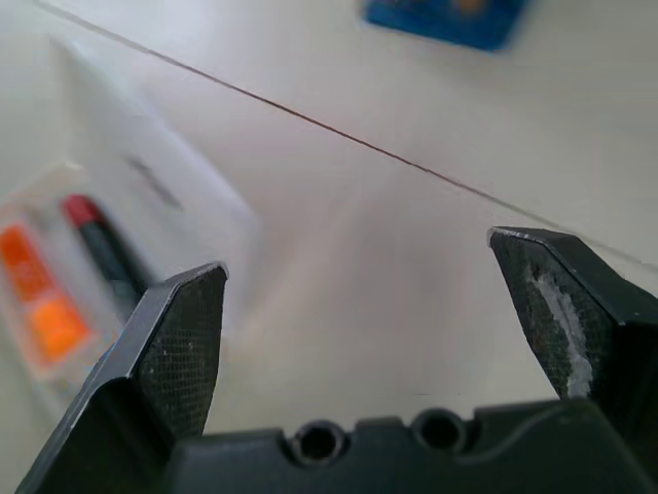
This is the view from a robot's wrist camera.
How far back from the lens is point (74, 186)?
(1) 74.9 cm
(2) 26.5 cm
(3) 15.7 cm
(4) 44.5 cm
2
How far back from the lens is point (307, 127)?
(1) 28.8 cm
(2) 7.4 cm
(3) 14.6 cm
(4) 56.8 cm
1
How far back from the lens is point (567, 253)?
(1) 56.1 cm
(2) 14.4 cm
(3) 7.3 cm
(4) 28.4 cm
3
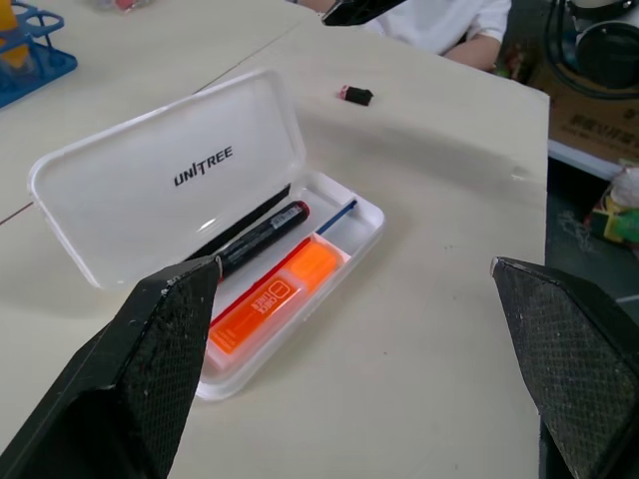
How far back from the lens is point (281, 281)?
(1) 8.2 cm
(2) 4.6 cm
(3) 26.5 cm
(4) 14.7 cm
3
How far back from the lens is point (159, 323)?
(1) 4.3 cm
(2) 6.7 cm
(3) 2.8 cm
2
How far back from the lens is point (470, 36)?
(1) 88.8 cm
(2) 256.8 cm
(3) 151.0 cm
1
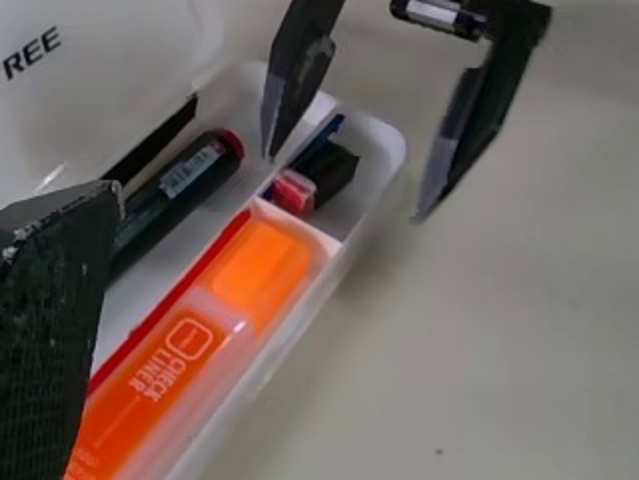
How far back from the lens is point (148, 45)?
(1) 28.8 cm
(2) 16.6 cm
(3) 9.6 cm
1
How far back from the lens is point (498, 45)?
(1) 24.1 cm
(2) 64.2 cm
(3) 39.3 cm
(4) 14.7 cm
1
How far back from the lens is point (294, 297)?
(1) 26.0 cm
(2) 50.0 cm
1
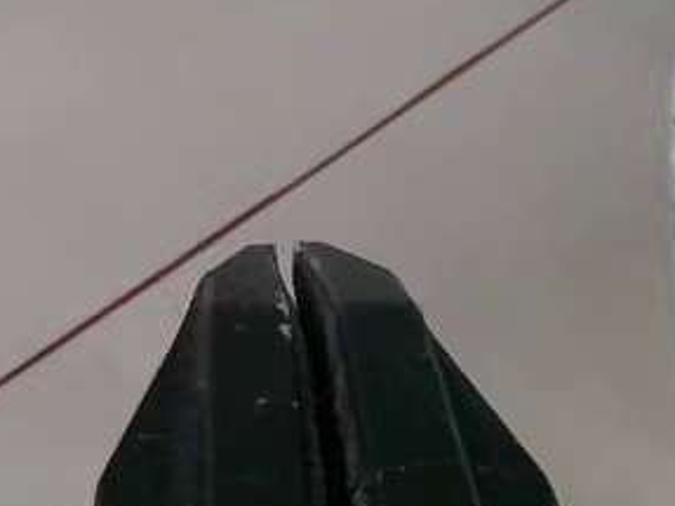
How far back from the lens is point (266, 476)?
(1) 6.3 cm
(2) 14.6 cm
(3) 22.2 cm
(4) 9.6 cm
1
How far back from the lens is point (375, 307)?
(1) 4.2 cm
(2) 7.8 cm
2
How far back from the lens is point (551, 17)?
(1) 29.2 cm
(2) 49.8 cm
1
